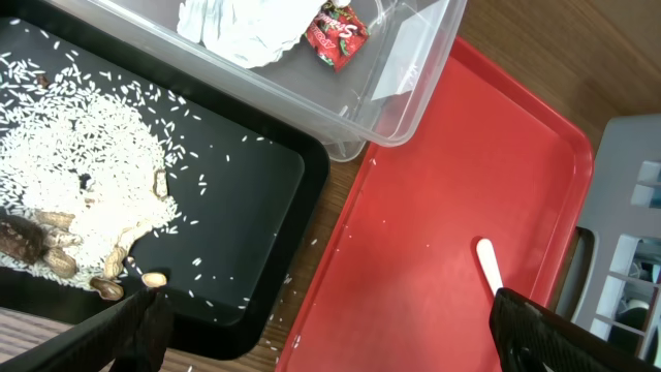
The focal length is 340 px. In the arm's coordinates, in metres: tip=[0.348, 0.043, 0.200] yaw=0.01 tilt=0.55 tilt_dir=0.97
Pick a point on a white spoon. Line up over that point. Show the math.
White spoon: pixel (485, 247)
Going straight down, the gripper lands at: (251, 222)
Error right in the picture: about 0.258 m
Error up in the picture: about -0.035 m
Picture right, in the arm's axes = (cos(yaw), sin(yaw)) = (cos(0.01), sin(0.01)) = (1.000, 0.010)
Picture up, in the arm's axes = (-sin(yaw), cos(yaw)) = (-0.010, 1.000)
Move = error right * picture right + error up * picture up = 0.258 * (1.000, 0.010) + (-0.035) * (-0.010, 1.000) = (0.258, -0.032) m
Goal = tip + move = (0.348, 0.043) + (0.258, -0.032) = (0.606, 0.011) m
Distance to move = sqrt(0.258^2 + (-0.032)^2) = 0.260 m
Lined up to begin with (within 0.02 m)? 0.260 >= 0.02, so no
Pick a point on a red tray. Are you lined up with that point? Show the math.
Red tray: pixel (488, 176)
Going straight down, the gripper lands at: (251, 222)
Error right in the picture: about 0.264 m
Error up in the picture: about 0.045 m
Picture right, in the arm's axes = (cos(yaw), sin(yaw)) = (cos(0.01), sin(0.01)) = (1.000, 0.010)
Picture up, in the arm's axes = (-sin(yaw), cos(yaw)) = (-0.010, 1.000)
Move = error right * picture right + error up * picture up = 0.264 * (1.000, 0.010) + 0.045 * (-0.010, 1.000) = (0.264, 0.048) m
Goal = tip + move = (0.348, 0.043) + (0.264, 0.048) = (0.612, 0.091) m
Distance to move = sqrt(0.264^2 + 0.048^2) = 0.268 m
Lined up (within 0.02 m)? 0.268 >= 0.02, so no
